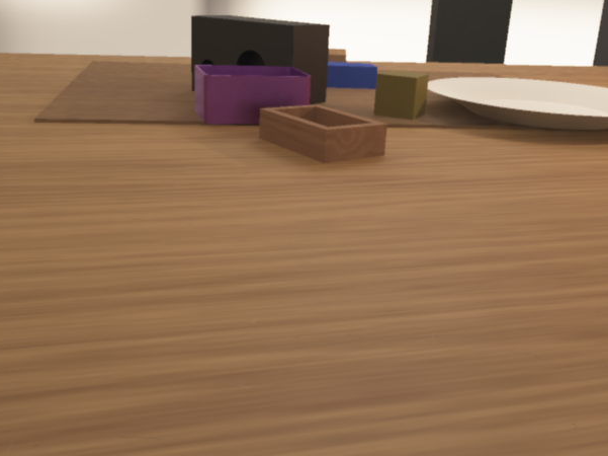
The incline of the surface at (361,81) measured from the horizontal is 90°.
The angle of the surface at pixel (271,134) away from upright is 0°.
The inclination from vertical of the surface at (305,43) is 0°.
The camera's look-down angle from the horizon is 20°.
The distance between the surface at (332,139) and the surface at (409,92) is 17.2cm.
